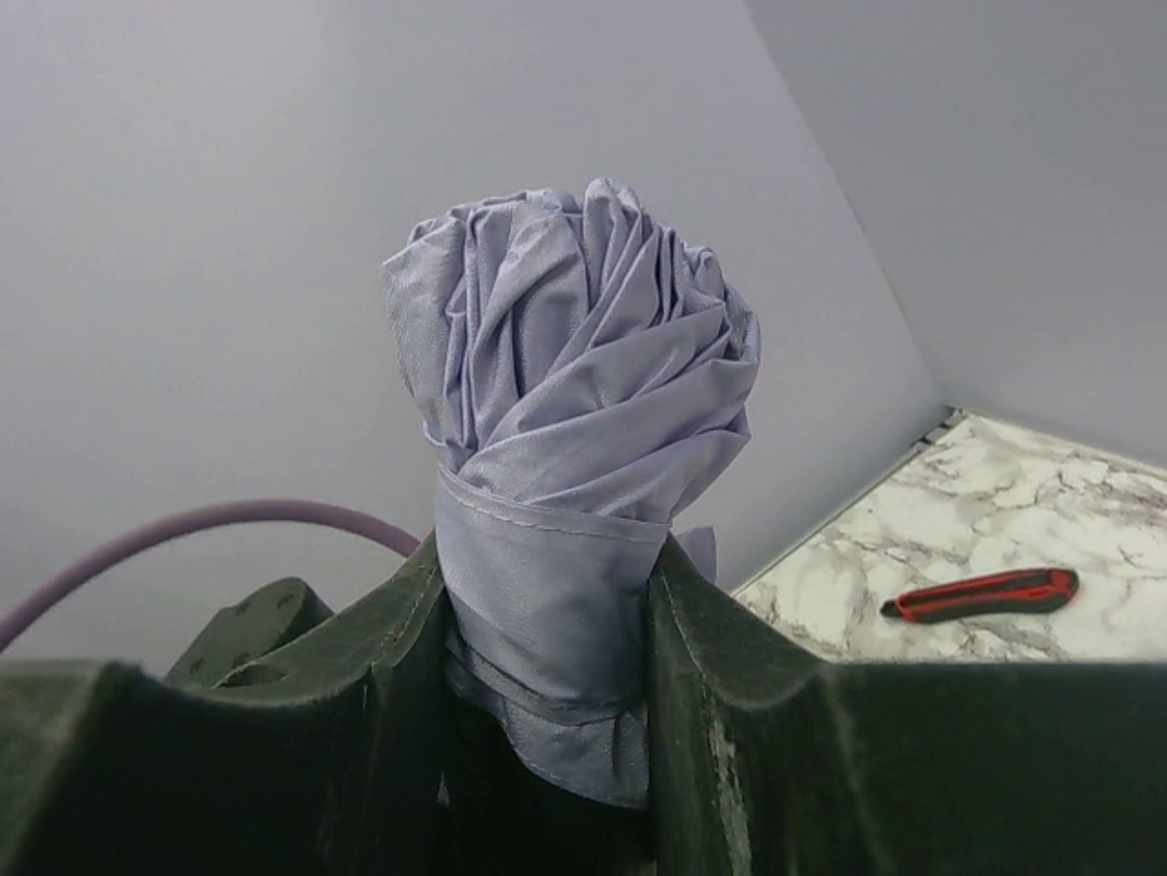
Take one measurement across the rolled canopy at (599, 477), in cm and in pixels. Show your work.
Actual size ≈ 9.2 cm
Edges: (554, 192), (648, 777)
Apparent size = √((648 − 554)² + (777 − 192)²) = 593 px
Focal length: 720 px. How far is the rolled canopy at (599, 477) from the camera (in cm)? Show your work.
Distance = focal length × actual size / apparent size = 720 × 9.2 / 593 = 11.2 cm
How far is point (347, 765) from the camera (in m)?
0.07
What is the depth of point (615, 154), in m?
0.70
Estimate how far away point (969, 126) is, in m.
0.57
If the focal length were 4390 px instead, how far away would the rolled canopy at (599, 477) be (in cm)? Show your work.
Distance = focal length × actual size / apparent size = 4390 × 9.2 / 593 = 68.1 cm
